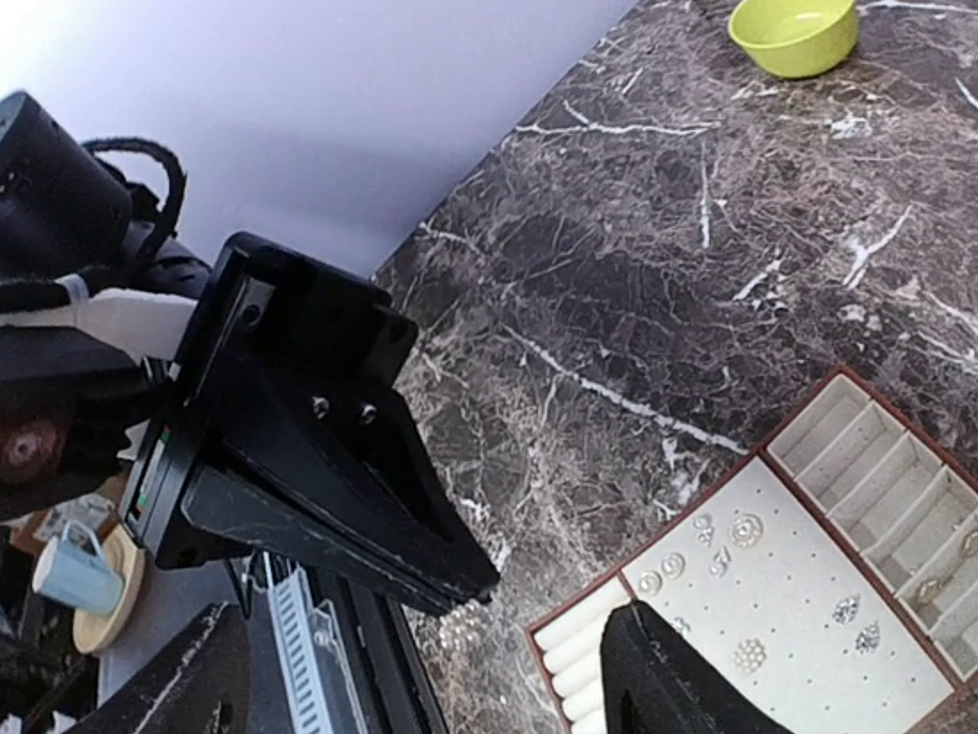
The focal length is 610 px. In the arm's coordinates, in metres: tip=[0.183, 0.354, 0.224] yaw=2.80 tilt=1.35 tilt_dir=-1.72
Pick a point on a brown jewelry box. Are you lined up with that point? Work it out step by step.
Brown jewelry box: at (912, 535)
Spot straight below the gripper: (744, 721)
Offset right in the picture ≈ 0.098 m
Offset up in the picture ≈ 0.049 m
Picture right, in the arm's axes = (cos(yaw), sin(yaw)) = (cos(2.80), sin(2.80)) = (-0.942, 0.335)
Picture up, in the arm's axes = (-sin(yaw), cos(yaw)) = (-0.335, -0.942)
Move = offset right * picture right + offset up * picture up = 0.098 * (-0.942, 0.335) + 0.049 * (-0.335, -0.942) = (-0.109, -0.013) m
New position = tip + move = (0.183, 0.354) + (-0.109, -0.013) = (0.074, 0.341) m
Length of the move = sqrt((-0.109)^2 + (-0.013)^2) = 0.110 m
Lined up (within 0.02 m)? 0.110 >= 0.02, so no
